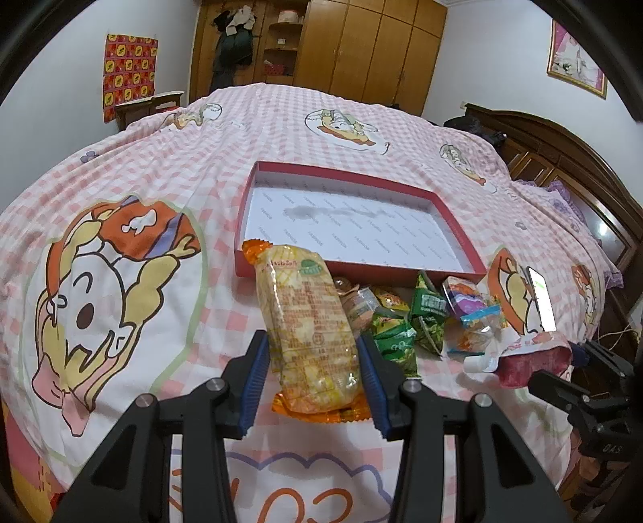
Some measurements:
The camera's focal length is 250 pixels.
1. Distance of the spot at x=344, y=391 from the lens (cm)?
9.9cm
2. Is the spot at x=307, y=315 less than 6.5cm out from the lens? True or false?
false
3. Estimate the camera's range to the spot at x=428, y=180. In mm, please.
491mm
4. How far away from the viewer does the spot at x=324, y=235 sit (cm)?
26.5cm
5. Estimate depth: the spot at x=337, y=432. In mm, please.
134mm
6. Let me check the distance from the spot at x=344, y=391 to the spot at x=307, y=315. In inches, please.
1.5in
